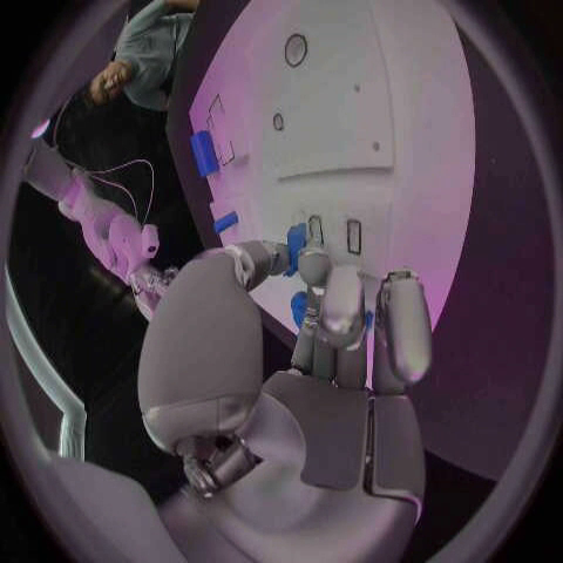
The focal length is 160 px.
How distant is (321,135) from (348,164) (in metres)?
0.026

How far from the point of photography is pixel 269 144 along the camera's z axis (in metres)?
0.129

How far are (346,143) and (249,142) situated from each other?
118mm

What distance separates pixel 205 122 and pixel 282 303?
0.902ft

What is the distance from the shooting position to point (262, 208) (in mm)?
187

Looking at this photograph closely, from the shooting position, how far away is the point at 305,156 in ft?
0.363

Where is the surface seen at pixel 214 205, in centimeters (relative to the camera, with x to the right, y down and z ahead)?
(-13.6, -11.7, 28.0)

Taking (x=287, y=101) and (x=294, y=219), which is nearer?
(x=287, y=101)

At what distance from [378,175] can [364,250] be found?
0.150ft

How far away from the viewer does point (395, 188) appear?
0.081m

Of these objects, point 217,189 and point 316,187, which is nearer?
point 316,187

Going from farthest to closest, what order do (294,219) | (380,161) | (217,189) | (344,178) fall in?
(217,189)
(294,219)
(344,178)
(380,161)

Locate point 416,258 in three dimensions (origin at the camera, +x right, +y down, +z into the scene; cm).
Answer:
(9.3, -1.3, 8.9)

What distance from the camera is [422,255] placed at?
84 mm

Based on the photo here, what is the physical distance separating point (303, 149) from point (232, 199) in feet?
0.502

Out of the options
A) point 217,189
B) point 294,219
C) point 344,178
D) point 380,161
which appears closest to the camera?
point 380,161

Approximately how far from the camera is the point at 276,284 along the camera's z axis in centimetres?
26.0

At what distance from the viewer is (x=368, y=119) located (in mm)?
68

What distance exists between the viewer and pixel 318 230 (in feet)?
0.448

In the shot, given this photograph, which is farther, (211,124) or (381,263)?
(211,124)

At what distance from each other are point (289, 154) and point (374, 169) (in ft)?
0.232

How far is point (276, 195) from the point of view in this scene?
160mm

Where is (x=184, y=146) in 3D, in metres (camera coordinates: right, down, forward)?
(-0.243, -0.264, 0.291)
